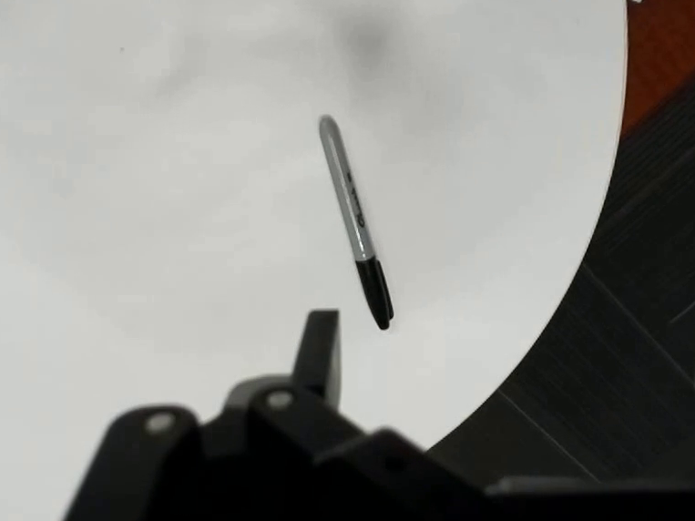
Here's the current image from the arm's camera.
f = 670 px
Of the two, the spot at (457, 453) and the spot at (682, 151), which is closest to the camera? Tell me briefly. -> Going with the spot at (682, 151).
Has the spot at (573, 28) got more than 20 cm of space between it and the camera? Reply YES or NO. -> YES
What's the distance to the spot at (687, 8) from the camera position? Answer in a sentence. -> I'd estimate 97.7 cm.
